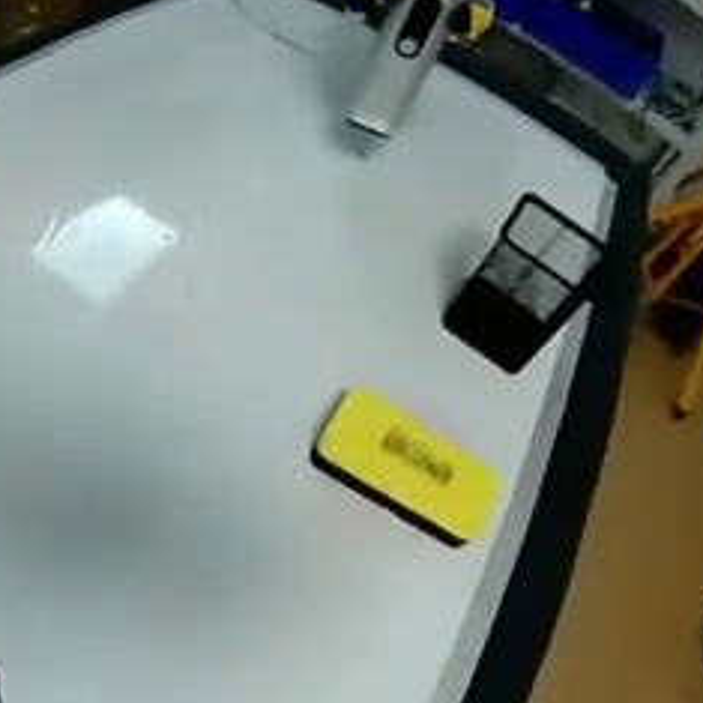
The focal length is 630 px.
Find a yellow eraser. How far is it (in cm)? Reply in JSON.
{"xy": [372, 447], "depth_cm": 36.2}
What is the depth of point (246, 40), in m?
0.611
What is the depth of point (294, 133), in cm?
54.0
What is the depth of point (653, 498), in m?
1.589
